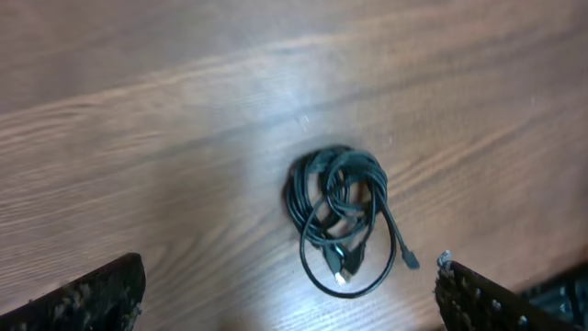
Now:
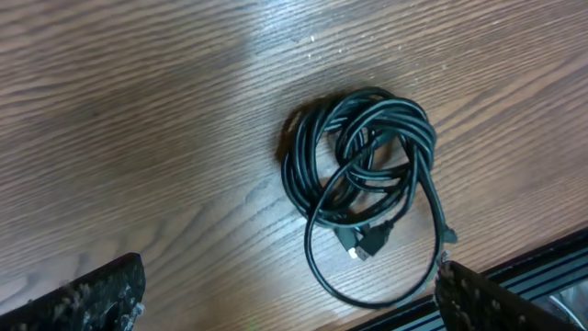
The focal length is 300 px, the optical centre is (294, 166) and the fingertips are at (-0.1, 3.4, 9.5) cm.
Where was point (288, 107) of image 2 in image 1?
[290, 159]
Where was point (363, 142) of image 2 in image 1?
[339, 180]
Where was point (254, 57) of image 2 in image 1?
[269, 127]
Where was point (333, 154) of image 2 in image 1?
[320, 192]
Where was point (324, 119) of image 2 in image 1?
[311, 162]
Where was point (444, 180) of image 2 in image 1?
[405, 222]
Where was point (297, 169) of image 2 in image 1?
[296, 196]
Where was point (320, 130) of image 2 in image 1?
[308, 170]
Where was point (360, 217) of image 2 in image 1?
[341, 236]
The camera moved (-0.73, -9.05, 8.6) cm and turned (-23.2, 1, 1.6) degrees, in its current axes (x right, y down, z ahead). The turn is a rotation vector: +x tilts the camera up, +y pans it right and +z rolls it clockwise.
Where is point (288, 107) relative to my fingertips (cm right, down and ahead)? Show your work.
Match in image 1: (290, 159)
Lens distortion: small
Without the rotation = (290, 159) rotated by (23.2, -1, -1.6) degrees = (282, 29)
Parallax in y = 29 - 107 = -78 px
Pixels from centre = 29 - 166 = -137 px
Depth = (focal length * move down - pixels from centre * move ahead) / parallax = (300 * (-9.05) - (-137) * 8.6) / (-78) = (-2715 - (-1178.2)) / (-78) = -1536.8 / (-78) = 19.7 cm
Right of the camera = (x - centre x) * depth / focal length = (288 - 294) * 19.7 / 300 = -0.4 cm
Down from the camera = (y - centre y) * depth / focal length = (107 - 166) * 19.7 / 300 = -3.9 cm
Offset = (right, down, depth) - fingertips = (-0.4, -3.9, 19.7) - (-0.1, 3.4, 9.5) = (-0.3, -7.3, 10.2) cm
Between the fingers? no
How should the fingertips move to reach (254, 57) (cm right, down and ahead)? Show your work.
Match in image 1: (269, 127)
Lens distortion: small
Without the rotation = (269, 127) rotated by (23.2, -1, -1.6) degrees = (256, -11)
Parallax in y = -11 - 57 = -68 px
Pixels from centre = -11 - 166 = -177 px
Depth = (focal length * move down - pixels from centre * move ahead) / parallax = (300 * (-9.05) - (-177) * 8.6) / (-68) = (-2715 - (-1522.2)) / (-68) = -1192.8 / (-68) = 17.5 cm
Right of the camera = (x - centre x) * depth / focal length = (254 - 294) * 17.5 / 300 = -2.3 cm
Down from the camera = (y - centre y) * depth / focal length = (57 - 166) * 17.5 / 300 = -6.4 cm
Offset = (right, down, depth) - fingertips = (-2.3, -6.4, 17.5) - (-0.1, 3.4, 9.5) = (-2.2, -9.8, 8.0) cm
Between the fingers? no
